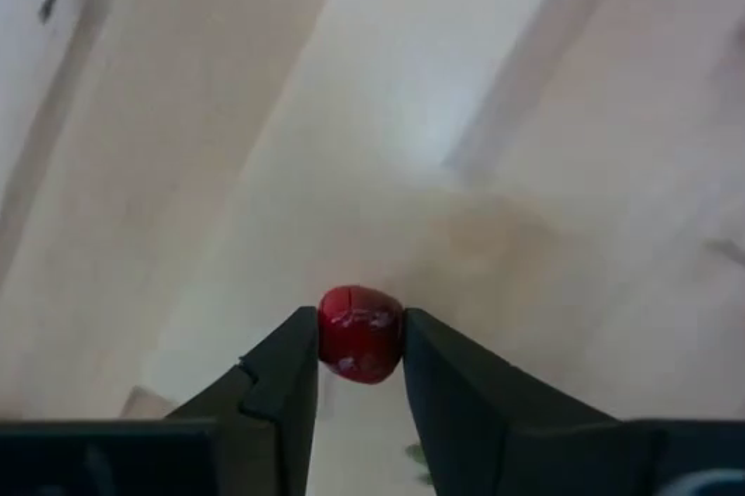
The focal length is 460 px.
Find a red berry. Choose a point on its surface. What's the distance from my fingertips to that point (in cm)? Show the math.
Where the fingertips would meet: at (360, 326), depth ≈ 11.0 cm
Red berry: at (360, 332), depth ≈ 10.1 cm
Forward = object depth - fingertip depth = 10.1 - 11.0 = -0.9 cm
Right of the fingertips ≈ -0.1 cm
Down from the fingertips ≈ 0.0 cm
Total distance = √(forward² + right² + down²) = √((-0.9)² + (-0.1)² + 0.0²) = 0.9 cm
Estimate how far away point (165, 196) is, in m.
0.12
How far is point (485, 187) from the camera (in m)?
0.12
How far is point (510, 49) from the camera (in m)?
0.11
